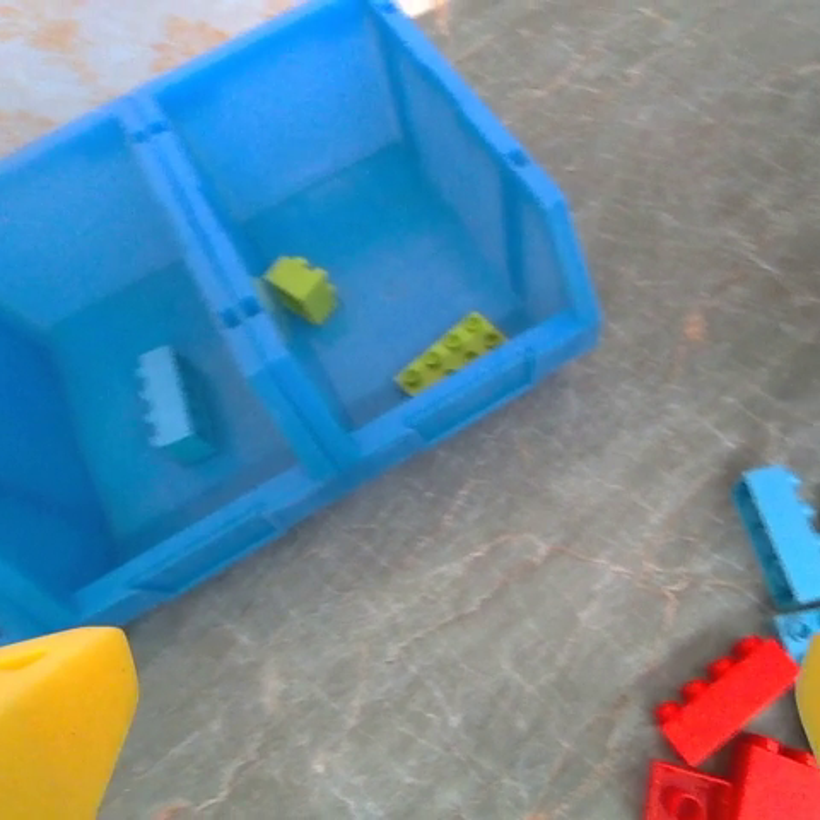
<question>Out of the light blue lego at (790,547) and the lime green lego at (474,333), which is closer to where the gripper's fingertips are?</question>
<answer>light blue lego</answer>
<question>Compared with the lime green lego at (474,333), is the red lego at (759,673) on the right or the left in the picture?</question>
<answer>right</answer>
<question>Should the gripper move up or down in the image if it needs to get closer to the small red studded plastic brick at (682,793)?</question>
<answer>down</answer>
<question>Spatially speaking, is the small red studded plastic brick at (682,793) on the right-hand side of the gripper?</question>
<answer>Yes</answer>
<question>Relative to the photo, should the red lego at (759,673) be pushed down or up so it arrives at the light blue lego at (790,547)?</question>
<answer>up</answer>
